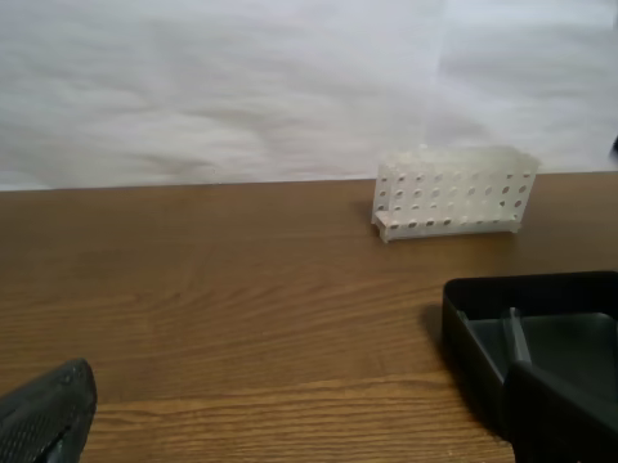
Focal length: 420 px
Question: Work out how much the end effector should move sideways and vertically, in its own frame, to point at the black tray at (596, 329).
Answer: 25.7 cm to the right / 16.2 cm down

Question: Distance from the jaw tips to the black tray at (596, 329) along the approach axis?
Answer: 22.3 cm

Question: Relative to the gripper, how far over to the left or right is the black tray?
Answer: 25.7 cm to the right

